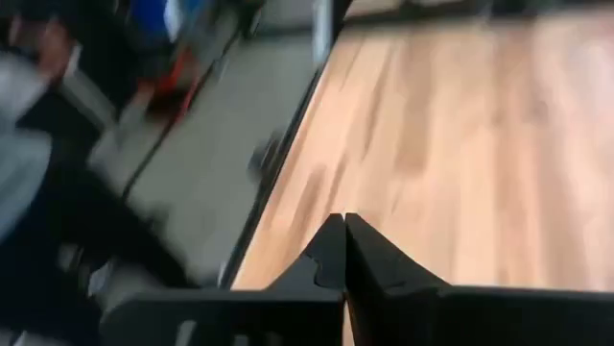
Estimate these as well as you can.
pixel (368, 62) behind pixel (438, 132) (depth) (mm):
159
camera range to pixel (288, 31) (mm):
804
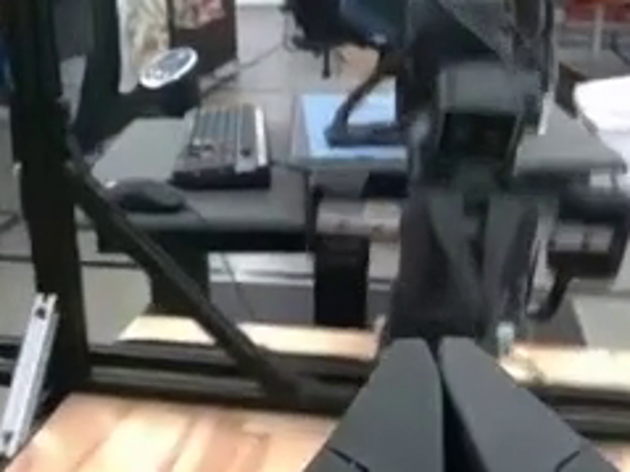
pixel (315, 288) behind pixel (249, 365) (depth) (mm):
380
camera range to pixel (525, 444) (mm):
75
